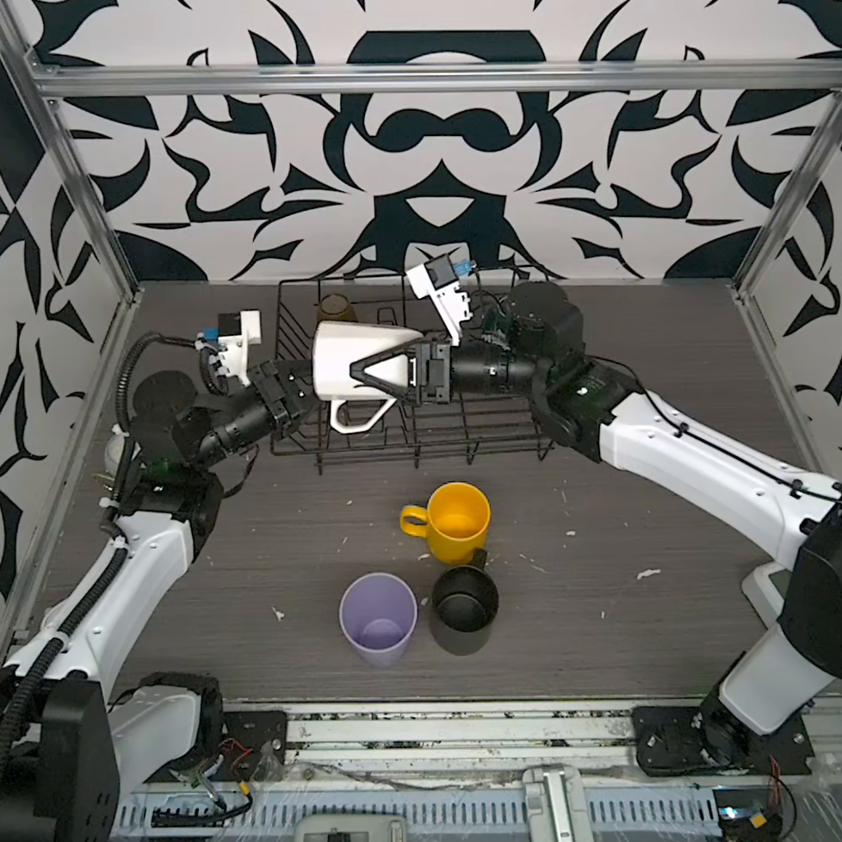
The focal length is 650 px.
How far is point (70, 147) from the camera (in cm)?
103.4
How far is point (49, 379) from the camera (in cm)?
102.7
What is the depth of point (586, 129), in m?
1.041
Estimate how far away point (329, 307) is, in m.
1.067
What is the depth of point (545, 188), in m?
1.124
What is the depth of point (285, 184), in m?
1.119
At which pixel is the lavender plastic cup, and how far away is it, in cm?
(379, 610), 73.5 cm
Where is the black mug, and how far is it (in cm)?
(465, 601), 85.4 cm
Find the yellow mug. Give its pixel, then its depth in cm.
(455, 520), 91.8 cm
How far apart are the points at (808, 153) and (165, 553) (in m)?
1.100
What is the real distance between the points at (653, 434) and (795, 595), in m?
0.153
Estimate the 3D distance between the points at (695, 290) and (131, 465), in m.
1.043
